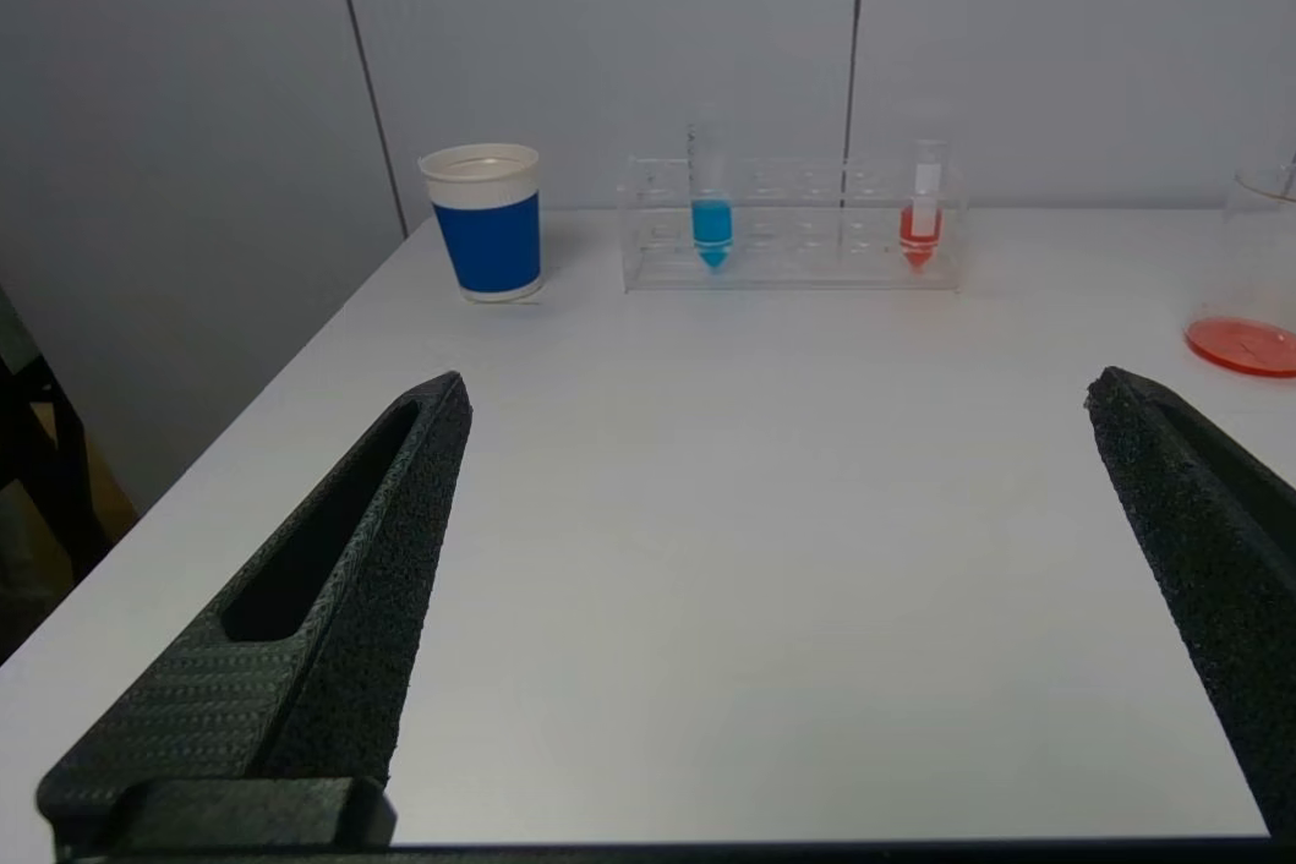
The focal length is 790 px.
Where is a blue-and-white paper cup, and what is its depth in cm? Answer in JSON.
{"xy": [481, 176], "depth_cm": 49.8}
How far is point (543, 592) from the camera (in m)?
0.332
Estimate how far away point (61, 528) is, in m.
0.958
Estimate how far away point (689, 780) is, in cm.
26.3
